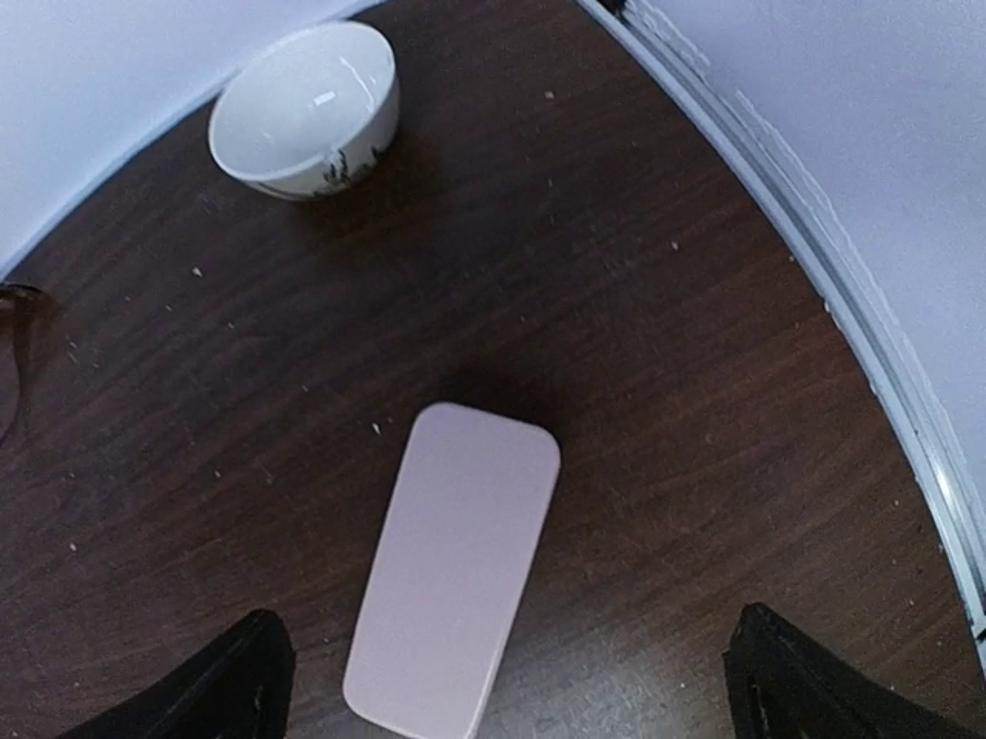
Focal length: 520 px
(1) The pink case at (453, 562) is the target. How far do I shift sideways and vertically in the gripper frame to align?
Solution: Left: 0.9 inches, down: 3.1 inches.
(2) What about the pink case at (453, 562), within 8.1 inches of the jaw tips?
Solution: Yes.
